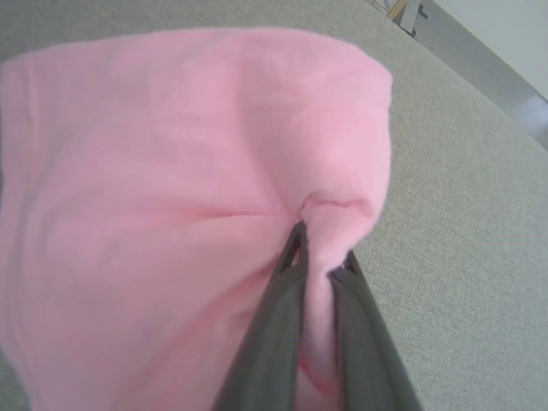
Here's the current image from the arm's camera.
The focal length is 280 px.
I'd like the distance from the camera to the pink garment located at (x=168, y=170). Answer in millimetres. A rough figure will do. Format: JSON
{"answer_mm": 126}
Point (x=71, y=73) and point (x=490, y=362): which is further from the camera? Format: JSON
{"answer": "point (x=490, y=362)"}
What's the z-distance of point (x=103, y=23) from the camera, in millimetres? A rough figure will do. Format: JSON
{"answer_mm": 172}
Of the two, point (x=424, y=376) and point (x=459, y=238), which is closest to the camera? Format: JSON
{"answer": "point (x=424, y=376)"}
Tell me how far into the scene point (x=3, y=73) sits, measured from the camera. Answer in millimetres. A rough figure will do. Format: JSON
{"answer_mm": 150}
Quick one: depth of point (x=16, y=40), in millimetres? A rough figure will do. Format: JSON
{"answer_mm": 158}
